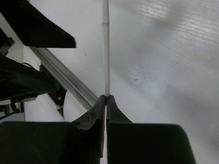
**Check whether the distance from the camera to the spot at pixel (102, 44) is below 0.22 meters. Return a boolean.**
False

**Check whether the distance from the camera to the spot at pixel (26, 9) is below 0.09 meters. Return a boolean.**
False

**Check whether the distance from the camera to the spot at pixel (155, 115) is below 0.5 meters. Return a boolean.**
True

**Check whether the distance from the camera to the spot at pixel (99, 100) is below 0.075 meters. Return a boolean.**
False

